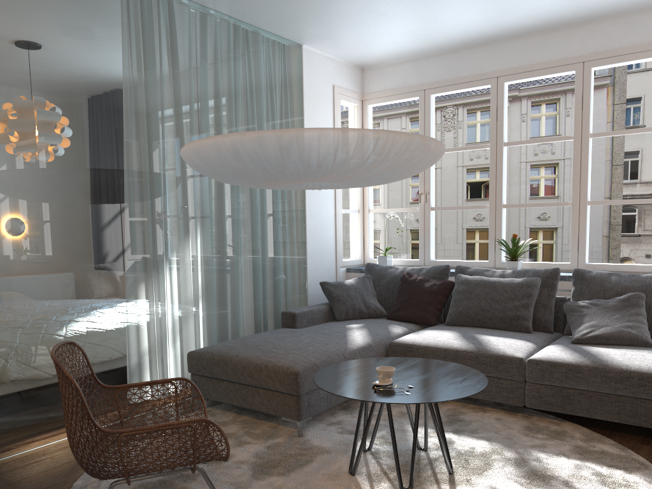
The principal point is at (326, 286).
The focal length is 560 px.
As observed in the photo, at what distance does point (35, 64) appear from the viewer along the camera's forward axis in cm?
307

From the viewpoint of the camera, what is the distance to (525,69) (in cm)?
470

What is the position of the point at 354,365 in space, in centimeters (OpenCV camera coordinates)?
(15, 42, 301)

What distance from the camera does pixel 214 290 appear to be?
4191mm

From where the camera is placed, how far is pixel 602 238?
176 ft

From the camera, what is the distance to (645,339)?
11.4ft

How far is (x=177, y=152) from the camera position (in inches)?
152

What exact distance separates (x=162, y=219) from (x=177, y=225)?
131 millimetres

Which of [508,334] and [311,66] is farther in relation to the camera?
[311,66]

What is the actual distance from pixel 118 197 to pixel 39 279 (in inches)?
27.9

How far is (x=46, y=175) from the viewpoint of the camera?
314cm

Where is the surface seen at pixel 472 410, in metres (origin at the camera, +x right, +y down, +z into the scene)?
(0.95, 0.80, 3.66)

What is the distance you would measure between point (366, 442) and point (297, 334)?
1160mm

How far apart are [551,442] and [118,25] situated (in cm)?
354

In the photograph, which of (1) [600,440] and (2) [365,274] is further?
(2) [365,274]

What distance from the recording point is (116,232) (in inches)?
138

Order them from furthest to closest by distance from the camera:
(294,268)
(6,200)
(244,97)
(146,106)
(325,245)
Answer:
(325,245)
(294,268)
(244,97)
(146,106)
(6,200)

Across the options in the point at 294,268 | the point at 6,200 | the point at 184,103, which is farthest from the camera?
the point at 294,268

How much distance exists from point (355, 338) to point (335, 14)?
7.90 feet

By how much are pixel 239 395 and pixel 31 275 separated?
1.37 meters

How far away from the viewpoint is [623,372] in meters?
3.10

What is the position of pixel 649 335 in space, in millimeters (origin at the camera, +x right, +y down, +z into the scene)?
(2020, 306, 3520)

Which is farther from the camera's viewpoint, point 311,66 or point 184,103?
point 311,66
